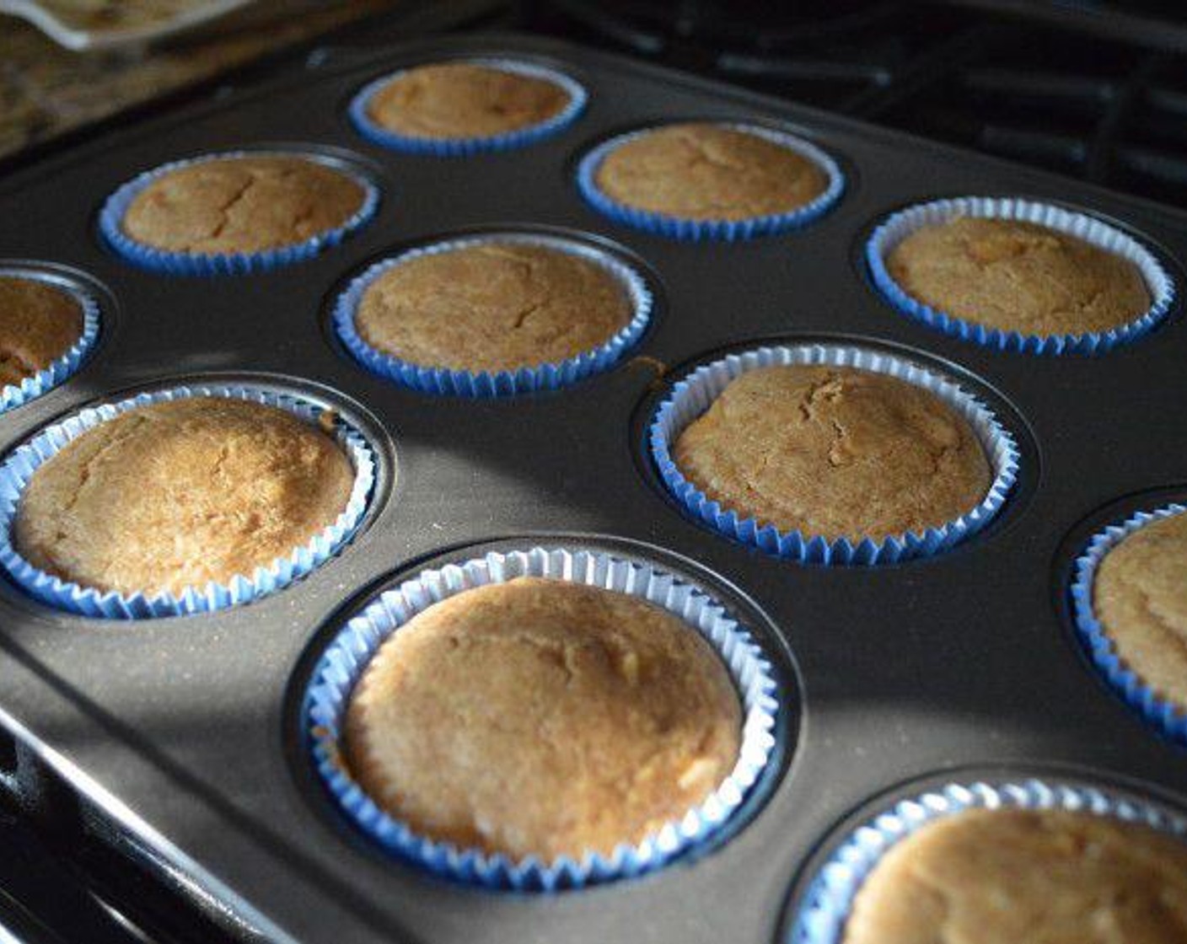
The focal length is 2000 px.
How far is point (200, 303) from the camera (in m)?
0.380
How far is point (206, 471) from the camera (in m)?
0.335
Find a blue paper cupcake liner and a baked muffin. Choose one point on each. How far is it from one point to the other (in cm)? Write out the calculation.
Blue paper cupcake liner: pixel (566, 569), depth ≈ 31.8 cm
Baked muffin: pixel (544, 720), depth ≈ 28.8 cm
Gap in the image plane ≈ 2.0 cm
Depth gap = 31.8 - 28.8 = 3.0 cm
Total distance = sqrt(gap in the image plane^2 + depth gap^2) = sqrt(2.0^2 + 3.0^2) = 3.6 cm
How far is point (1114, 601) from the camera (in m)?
0.307
